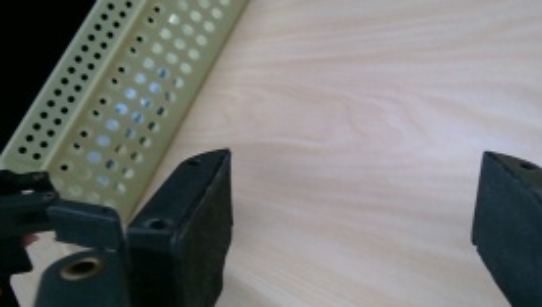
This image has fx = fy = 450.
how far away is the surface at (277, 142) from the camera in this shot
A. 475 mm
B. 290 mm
B

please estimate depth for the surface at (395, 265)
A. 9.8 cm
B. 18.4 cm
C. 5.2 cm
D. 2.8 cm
B

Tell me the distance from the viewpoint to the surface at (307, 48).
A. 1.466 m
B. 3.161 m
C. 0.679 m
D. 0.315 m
D

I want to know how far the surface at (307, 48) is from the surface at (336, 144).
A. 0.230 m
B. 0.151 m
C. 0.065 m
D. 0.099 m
D

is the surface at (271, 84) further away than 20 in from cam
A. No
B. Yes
A

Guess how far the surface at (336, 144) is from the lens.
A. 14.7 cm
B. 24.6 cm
B

